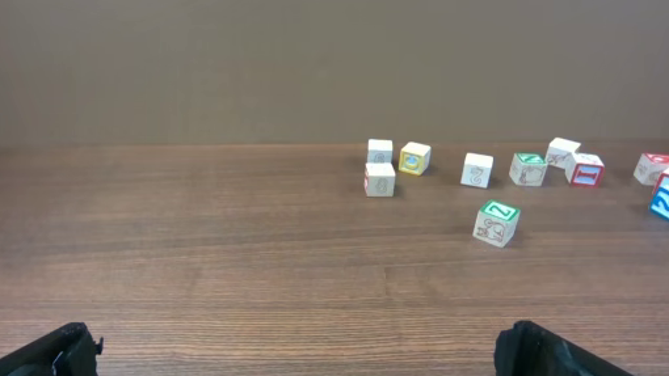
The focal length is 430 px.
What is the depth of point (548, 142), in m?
0.614
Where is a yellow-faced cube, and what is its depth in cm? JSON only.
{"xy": [413, 163], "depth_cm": 52.4}
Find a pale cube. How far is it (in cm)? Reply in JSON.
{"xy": [478, 161], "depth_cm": 49.4}
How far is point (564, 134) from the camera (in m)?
0.617
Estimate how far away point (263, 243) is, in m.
0.405
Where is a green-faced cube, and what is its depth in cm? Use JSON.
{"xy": [499, 215], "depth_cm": 39.5}
